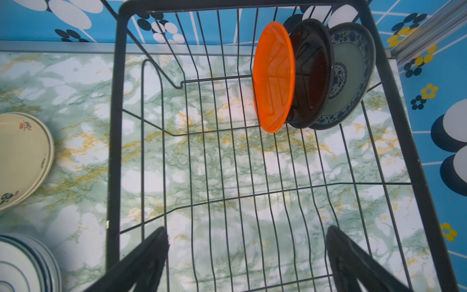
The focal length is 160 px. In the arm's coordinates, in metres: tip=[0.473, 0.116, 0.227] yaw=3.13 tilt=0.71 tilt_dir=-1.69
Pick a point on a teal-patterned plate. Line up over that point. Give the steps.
Teal-patterned plate: at (351, 75)
Where the gripper would land: (232, 202)
Offset right in the image: about 0.162 m
Offset up in the image: about 0.173 m
Image right, in the arm's axes = (cos(yaw), sin(yaw)) = (cos(3.13), sin(3.13)) = (-1.000, 0.012)
Image up, in the arm's axes = (-sin(yaw), cos(yaw)) = (-0.012, -1.000)
Move = offset right * image right + offset up * image up = 0.162 * (-1.000, 0.012) + 0.173 * (-0.012, -1.000) = (-0.164, -0.171) m
New position = tip + move = (0.473, 0.116) + (-0.164, -0.171) = (0.309, -0.055) m
Length of the move = sqrt((-0.164)^2 + (-0.171)^2) = 0.237 m
Lined up before moving (within 0.02 m)? 0.237 >= 0.02, so no
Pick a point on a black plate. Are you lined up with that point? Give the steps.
Black plate: at (312, 73)
Where the gripper would land: (232, 202)
Offset right in the image: about 0.111 m
Offset up in the image: about 0.182 m
Image right, in the arm's axes = (cos(yaw), sin(yaw)) = (cos(3.13), sin(3.13)) = (-1.000, 0.012)
Image up, in the arm's axes = (-sin(yaw), cos(yaw)) = (-0.012, -1.000)
Move = offset right * image right + offset up * image up = 0.111 * (-1.000, 0.012) + 0.182 * (-0.012, -1.000) = (-0.113, -0.181) m
New position = tip + move = (0.473, 0.116) + (-0.113, -0.181) = (0.360, -0.065) m
Length of the move = sqrt((-0.113)^2 + (-0.181)^2) = 0.213 m
Lined up (within 0.02 m)? 0.213 >= 0.02, so no
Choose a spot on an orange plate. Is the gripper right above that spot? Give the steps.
Orange plate: at (274, 75)
Where the gripper would land: (232, 202)
Offset right in the image: about 0.060 m
Offset up in the image: about 0.190 m
Image right, in the arm's axes = (cos(yaw), sin(yaw)) = (cos(3.13), sin(3.13)) = (-1.000, 0.012)
Image up, in the arm's axes = (-sin(yaw), cos(yaw)) = (-0.012, -1.000)
Move = offset right * image right + offset up * image up = 0.060 * (-1.000, 0.012) + 0.190 * (-0.012, -1.000) = (-0.062, -0.189) m
New position = tip + move = (0.473, 0.116) + (-0.062, -0.189) = (0.411, -0.073) m
Length of the move = sqrt((-0.062)^2 + (-0.189)^2) = 0.199 m
Lined up (within 0.02 m)? 0.199 >= 0.02, so no
